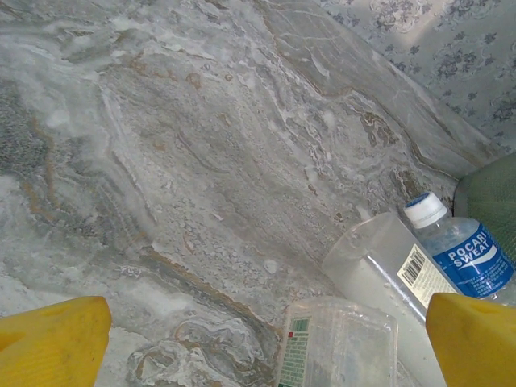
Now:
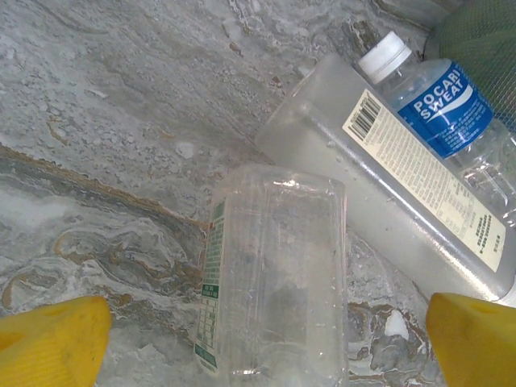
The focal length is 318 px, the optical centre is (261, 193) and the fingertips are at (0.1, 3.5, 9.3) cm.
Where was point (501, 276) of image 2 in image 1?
out of view
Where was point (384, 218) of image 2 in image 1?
[423, 349]
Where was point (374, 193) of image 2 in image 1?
[417, 327]
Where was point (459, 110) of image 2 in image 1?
[486, 265]
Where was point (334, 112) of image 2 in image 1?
[391, 261]
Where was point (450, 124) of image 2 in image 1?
[478, 274]
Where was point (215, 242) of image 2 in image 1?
[297, 351]
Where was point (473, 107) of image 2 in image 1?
[497, 263]
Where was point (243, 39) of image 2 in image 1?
[318, 182]
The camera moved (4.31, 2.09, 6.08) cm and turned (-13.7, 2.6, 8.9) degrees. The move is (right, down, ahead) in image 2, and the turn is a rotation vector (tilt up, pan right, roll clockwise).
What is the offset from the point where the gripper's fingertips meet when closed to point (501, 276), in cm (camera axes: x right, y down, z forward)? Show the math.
In image 1: out of view, so can't triangulate
Estimated depth ≈ 18.3 cm
Right of the camera ≈ 14.0 cm
Down from the camera ≈ 4.9 cm
Offset = (right, down, depth) − fingertips = (14.0, 4.9, 18.3) − (0.1, 3.5, 9.3) = (13.9, 1.4, 9.0) cm
Between the fingers? no
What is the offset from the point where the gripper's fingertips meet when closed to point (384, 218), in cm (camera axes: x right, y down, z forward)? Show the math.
In image 1: (423, 349)
Lens distortion: small, but the point shifts too little to triangulate reliably
Estimated depth ≈ 17.1 cm
Right of the camera = (x − centre x) × depth / focal length = (384 − 261) × 17.1 / 318 = 6.6 cm
Down from the camera = (y − centre y) × depth / focal length = (218 − 193) × 17.1 / 318 = 1.3 cm
Offset = (right, down, depth) − fingertips = (6.6, 1.3, 17.1) − (0.1, 3.5, 9.3) = (6.5, -2.2, 7.8) cm
Between the fingers? no
